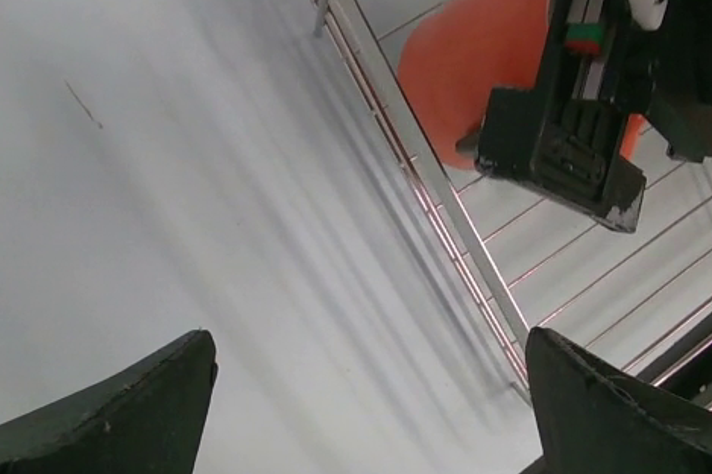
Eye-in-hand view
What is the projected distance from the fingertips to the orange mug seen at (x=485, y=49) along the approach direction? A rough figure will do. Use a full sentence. The approach-axis offset between the TCP and the orange mug seen at (x=485, y=49) is 0.14 m.
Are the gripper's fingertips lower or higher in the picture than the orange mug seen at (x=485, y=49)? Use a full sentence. The gripper's fingertips are lower in the picture.
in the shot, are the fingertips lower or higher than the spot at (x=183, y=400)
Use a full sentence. In the shot, the fingertips appear higher than the spot at (x=183, y=400).
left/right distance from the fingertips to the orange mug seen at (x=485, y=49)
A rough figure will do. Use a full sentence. Laterally, the orange mug seen at (x=485, y=49) lies away from the gripper tips by 0.05 m right.
